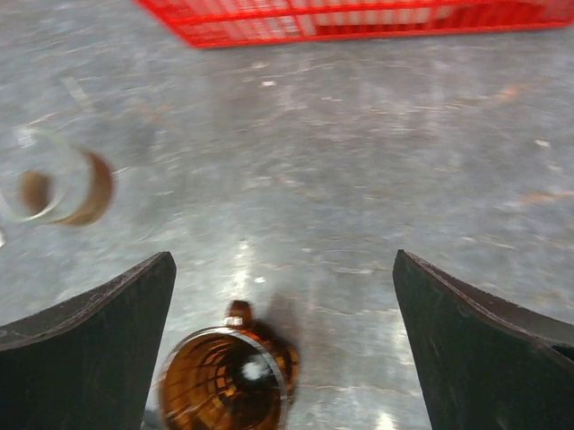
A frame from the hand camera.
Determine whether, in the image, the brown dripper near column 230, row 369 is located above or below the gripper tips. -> In the image, the brown dripper near column 230, row 369 is below the gripper tips.
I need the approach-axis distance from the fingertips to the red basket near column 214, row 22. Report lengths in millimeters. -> 291 millimeters ahead.
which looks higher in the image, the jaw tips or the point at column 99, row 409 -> The jaw tips are higher in the image.
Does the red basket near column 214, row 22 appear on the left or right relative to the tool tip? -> The answer is left.
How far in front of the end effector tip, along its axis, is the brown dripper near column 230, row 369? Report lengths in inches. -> 1.5 inches forward.
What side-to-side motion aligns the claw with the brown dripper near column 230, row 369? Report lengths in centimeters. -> Close to 5.3 centimeters left.
